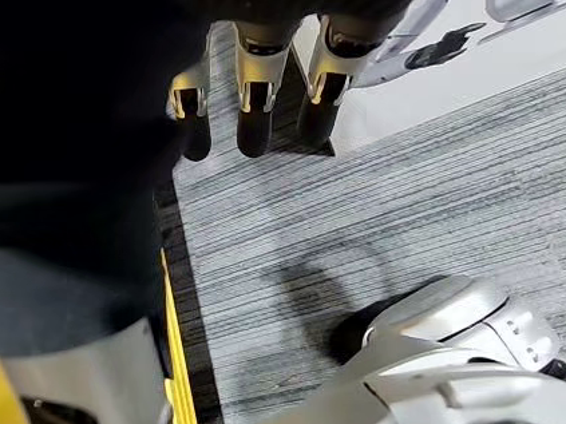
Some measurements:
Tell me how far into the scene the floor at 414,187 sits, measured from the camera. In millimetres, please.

The depth is 559 mm.

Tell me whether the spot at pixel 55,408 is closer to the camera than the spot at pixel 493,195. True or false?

true

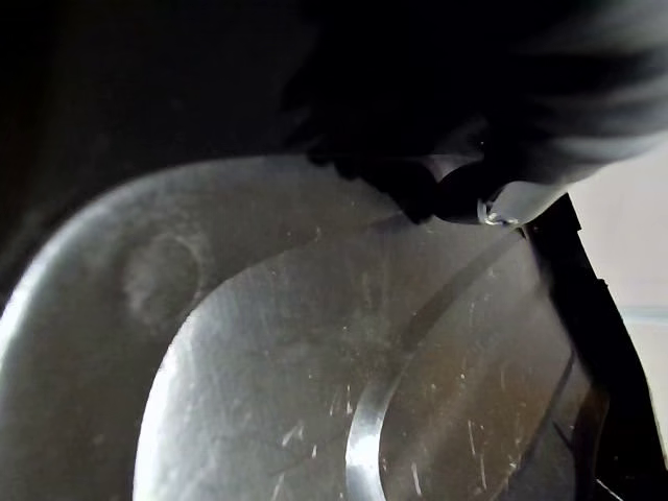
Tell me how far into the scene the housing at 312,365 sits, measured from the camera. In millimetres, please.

The depth is 89 mm.

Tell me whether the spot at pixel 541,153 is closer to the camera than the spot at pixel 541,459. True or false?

true

